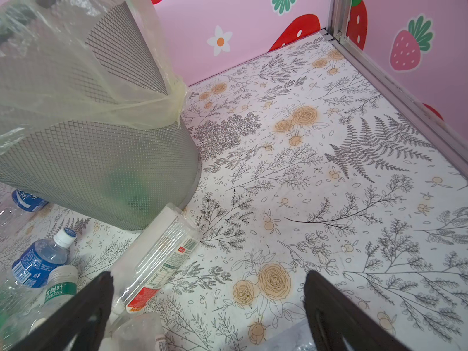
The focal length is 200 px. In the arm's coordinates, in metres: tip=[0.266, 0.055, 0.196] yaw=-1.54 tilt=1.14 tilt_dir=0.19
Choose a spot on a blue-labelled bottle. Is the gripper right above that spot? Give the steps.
Blue-labelled bottle: at (14, 291)
Where the gripper would land: (259, 310)
Gap right in the picture ≈ -0.386 m
Gap up in the picture ≈ 0.032 m
Picture right, in the arm's axes = (cos(yaw), sin(yaw)) = (cos(-1.54), sin(-1.54)) = (0.031, -1.000)
Picture up, in the arm's axes = (-sin(yaw), cos(yaw)) = (1.000, 0.031)
Move = gap right * picture right + gap up * picture up = -0.386 * (0.031, -1.000) + 0.032 * (1.000, 0.031) = (0.020, 0.387) m
Target = tip + move = (0.266, 0.055) + (0.020, 0.387) = (0.286, 0.442) m
Length of the move = sqrt(0.020^2 + 0.387^2) = 0.388 m
Lined up (within 0.02 m)? 0.388 >= 0.02, so no
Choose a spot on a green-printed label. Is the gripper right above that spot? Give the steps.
Green-printed label: at (66, 288)
Where the gripper would land: (259, 310)
Gap right in the picture ≈ -0.289 m
Gap up in the picture ≈ 0.033 m
Picture right, in the arm's axes = (cos(yaw), sin(yaw)) = (cos(-1.54), sin(-1.54)) = (0.031, -1.000)
Picture up, in the arm's axes = (-sin(yaw), cos(yaw)) = (1.000, 0.031)
Move = gap right * picture right + gap up * picture up = -0.289 * (0.031, -1.000) + 0.033 * (1.000, 0.031) = (0.024, 0.290) m
Target = tip + move = (0.266, 0.055) + (0.024, 0.290) = (0.290, 0.345) m
Length of the move = sqrt(0.024^2 + 0.290^2) = 0.291 m
Lined up (within 0.02 m)? 0.291 >= 0.02, so no
